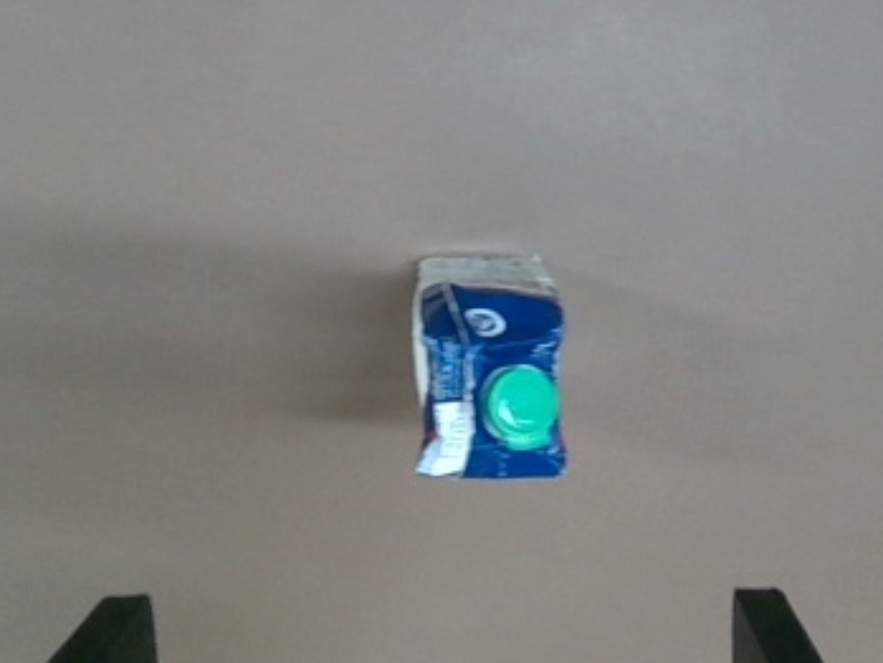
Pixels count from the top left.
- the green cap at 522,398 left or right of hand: Right.
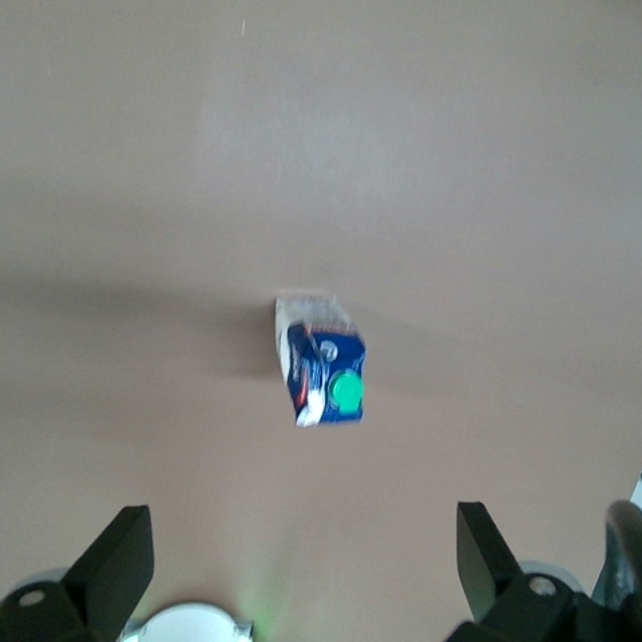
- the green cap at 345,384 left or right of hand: Right.
